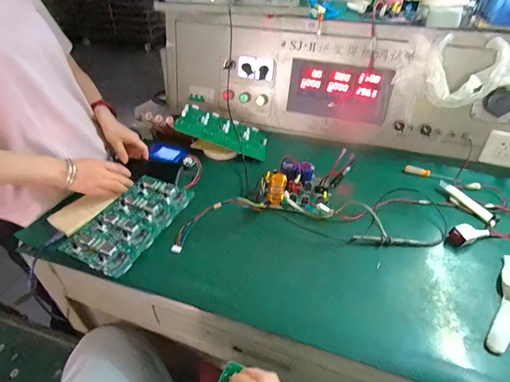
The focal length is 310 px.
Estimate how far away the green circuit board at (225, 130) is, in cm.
80.2
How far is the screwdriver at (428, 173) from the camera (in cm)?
74.1
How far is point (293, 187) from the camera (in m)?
0.64
